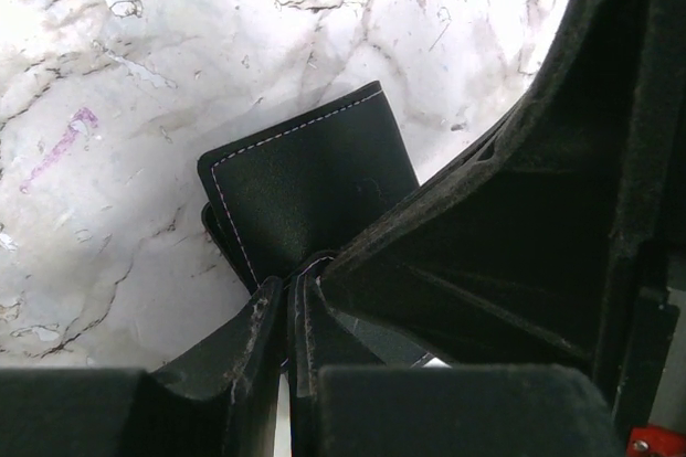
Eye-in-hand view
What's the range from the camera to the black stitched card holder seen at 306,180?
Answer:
6.1 inches.
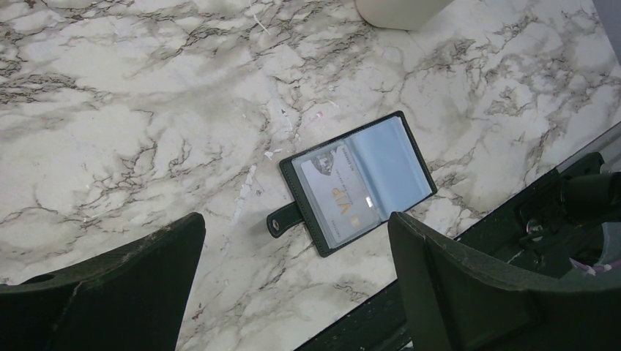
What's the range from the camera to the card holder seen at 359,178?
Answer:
12.8 inches.
